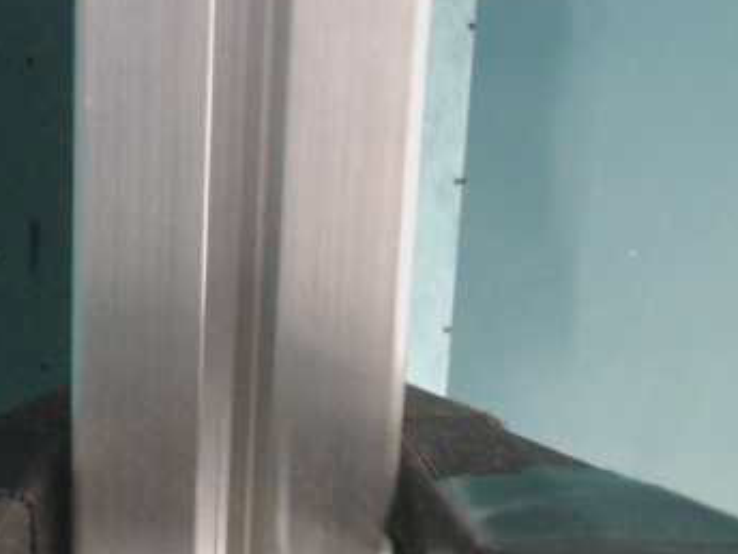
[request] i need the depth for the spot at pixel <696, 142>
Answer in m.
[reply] Estimated at 0.18 m.
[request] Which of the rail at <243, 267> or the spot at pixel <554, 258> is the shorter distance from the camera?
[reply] Looks like the rail at <243, 267>.
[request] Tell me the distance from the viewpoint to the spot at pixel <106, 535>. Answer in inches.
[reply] That's 5 in.
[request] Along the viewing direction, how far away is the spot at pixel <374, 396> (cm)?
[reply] About 12 cm.
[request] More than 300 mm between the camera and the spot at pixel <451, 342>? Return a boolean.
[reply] false
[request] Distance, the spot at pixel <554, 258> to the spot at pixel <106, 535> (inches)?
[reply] I'd say 3 in.
